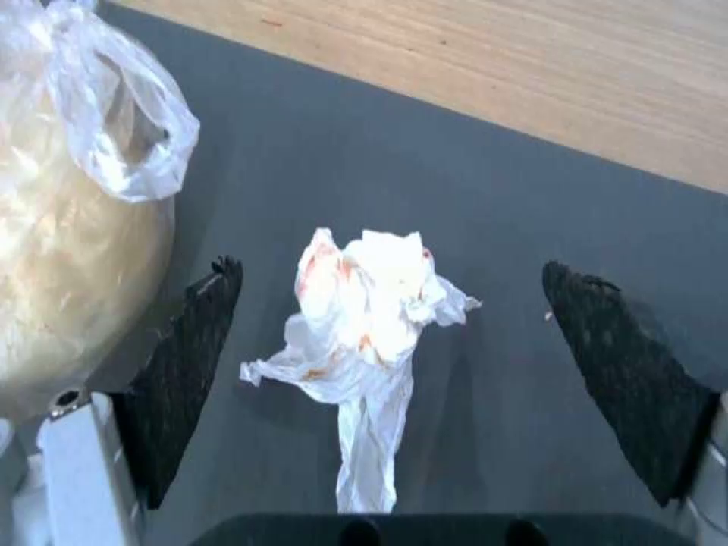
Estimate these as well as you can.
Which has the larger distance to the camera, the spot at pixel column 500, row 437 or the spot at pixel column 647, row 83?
spot at pixel column 647, row 83
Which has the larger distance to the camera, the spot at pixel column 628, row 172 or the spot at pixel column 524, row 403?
spot at pixel column 628, row 172
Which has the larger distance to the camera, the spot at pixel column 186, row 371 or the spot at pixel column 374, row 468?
spot at pixel column 374, row 468
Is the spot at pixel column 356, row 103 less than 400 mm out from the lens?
Yep
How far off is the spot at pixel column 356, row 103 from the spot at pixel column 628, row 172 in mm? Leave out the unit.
161
